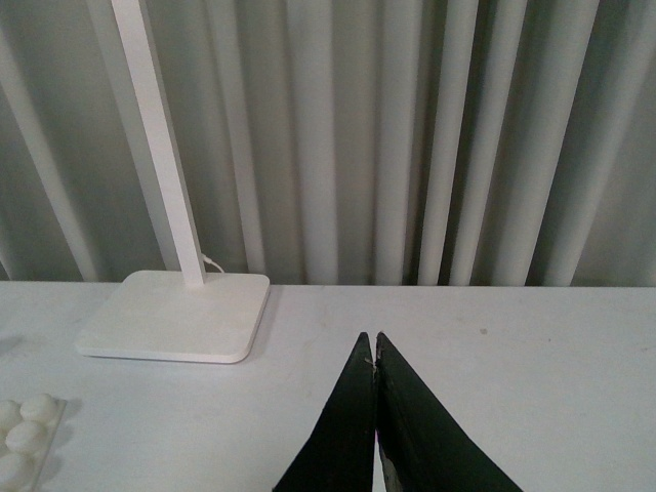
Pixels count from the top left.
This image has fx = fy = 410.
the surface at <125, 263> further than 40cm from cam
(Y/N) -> Y.
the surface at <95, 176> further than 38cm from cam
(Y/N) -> Y.
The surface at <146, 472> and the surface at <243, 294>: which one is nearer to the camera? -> The surface at <146, 472>.
